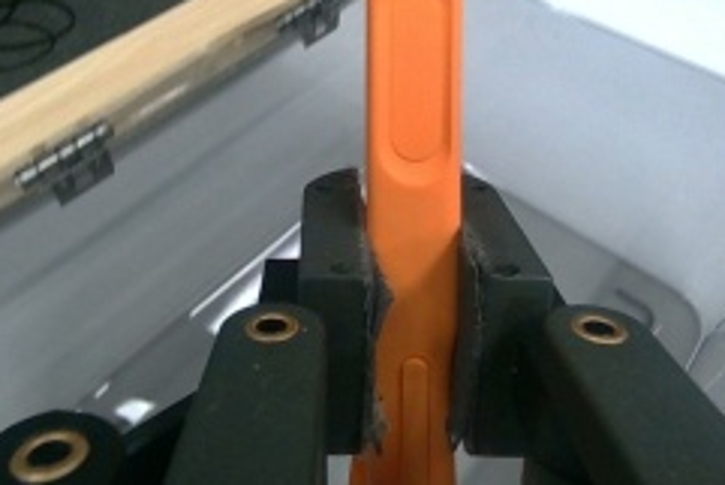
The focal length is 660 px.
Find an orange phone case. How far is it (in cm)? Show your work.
Position in the image: (401, 477)
Opposite edges: (367, 183), (457, 184)
Size in pixels = sqrt((457 - 367)**2 + (184 - 183)**2) = 90 px
Real size ~ 1.2 cm
Depth = focal length * real size / size in pixels = 660 * 1.2 / 90 = 8.8 cm
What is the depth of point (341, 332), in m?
0.079
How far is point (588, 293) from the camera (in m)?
0.274
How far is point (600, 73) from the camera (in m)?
0.248
